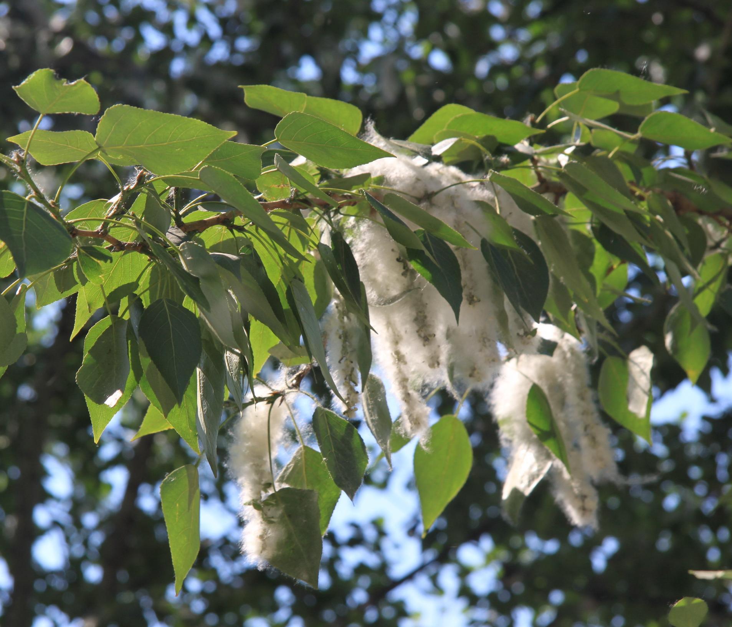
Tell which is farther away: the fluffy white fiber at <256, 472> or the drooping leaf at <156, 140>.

the fluffy white fiber

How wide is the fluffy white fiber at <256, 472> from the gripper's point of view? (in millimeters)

about 25 mm

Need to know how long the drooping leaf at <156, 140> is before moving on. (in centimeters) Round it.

about 7 cm

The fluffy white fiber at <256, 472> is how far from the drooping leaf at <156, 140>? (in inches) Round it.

about 9 in

